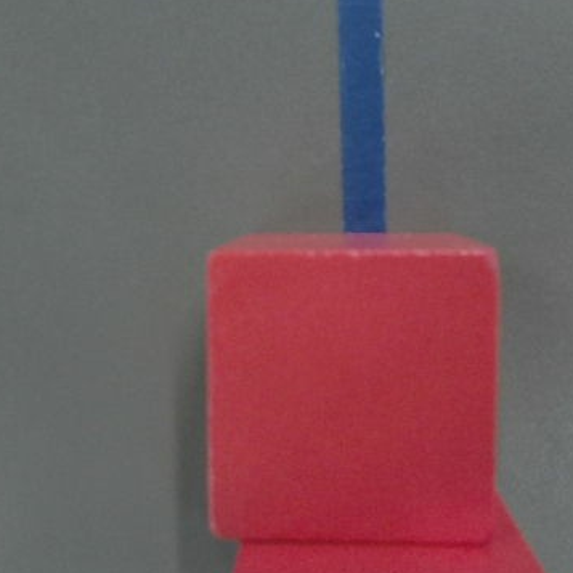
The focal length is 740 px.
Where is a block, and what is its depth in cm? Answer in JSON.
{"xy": [353, 344], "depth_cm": 12.4}
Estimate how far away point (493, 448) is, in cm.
12.5
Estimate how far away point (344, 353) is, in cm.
12.4
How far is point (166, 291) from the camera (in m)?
0.175
